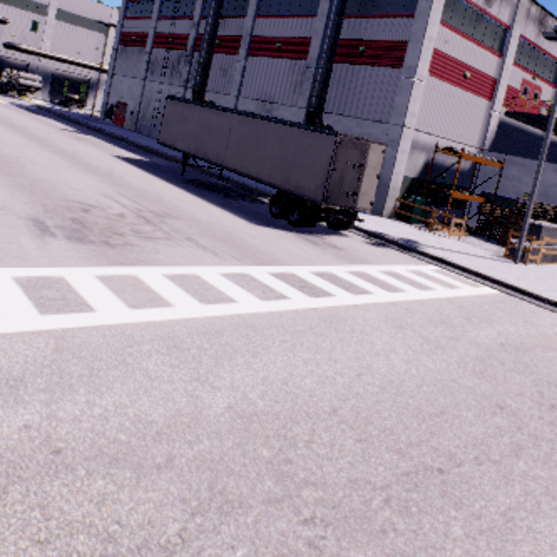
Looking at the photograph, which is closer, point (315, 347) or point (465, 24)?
point (315, 347)

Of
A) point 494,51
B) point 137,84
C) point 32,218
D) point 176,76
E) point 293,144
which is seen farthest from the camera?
point 137,84

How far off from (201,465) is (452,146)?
25.7 m

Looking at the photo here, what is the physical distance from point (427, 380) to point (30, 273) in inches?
295

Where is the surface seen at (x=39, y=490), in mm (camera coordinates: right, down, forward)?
(-2073, 1818, 5617)

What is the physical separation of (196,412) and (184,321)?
115 inches

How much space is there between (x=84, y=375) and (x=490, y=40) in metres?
29.9

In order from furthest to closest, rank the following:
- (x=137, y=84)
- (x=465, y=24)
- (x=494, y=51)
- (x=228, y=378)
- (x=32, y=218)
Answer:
1. (x=137, y=84)
2. (x=494, y=51)
3. (x=465, y=24)
4. (x=32, y=218)
5. (x=228, y=378)

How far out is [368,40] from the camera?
1105 inches

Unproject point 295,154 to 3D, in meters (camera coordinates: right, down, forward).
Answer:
(0.70, -4.99, 20.97)

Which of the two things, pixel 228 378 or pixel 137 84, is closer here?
pixel 228 378

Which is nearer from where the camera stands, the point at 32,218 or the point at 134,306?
the point at 134,306

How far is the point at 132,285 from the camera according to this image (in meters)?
11.3

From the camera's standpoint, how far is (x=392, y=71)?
26.8m

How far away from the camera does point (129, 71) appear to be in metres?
52.8

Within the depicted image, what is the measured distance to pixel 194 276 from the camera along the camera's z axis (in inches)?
494

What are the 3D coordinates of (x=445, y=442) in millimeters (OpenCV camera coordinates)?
(2318, 2181, 7531)

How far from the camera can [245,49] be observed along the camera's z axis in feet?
122

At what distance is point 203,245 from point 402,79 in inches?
647

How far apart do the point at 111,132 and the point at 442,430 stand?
41299 millimetres

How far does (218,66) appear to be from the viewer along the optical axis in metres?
40.3

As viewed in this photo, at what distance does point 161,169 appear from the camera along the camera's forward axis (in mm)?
29740

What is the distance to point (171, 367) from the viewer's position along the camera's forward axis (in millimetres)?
8290
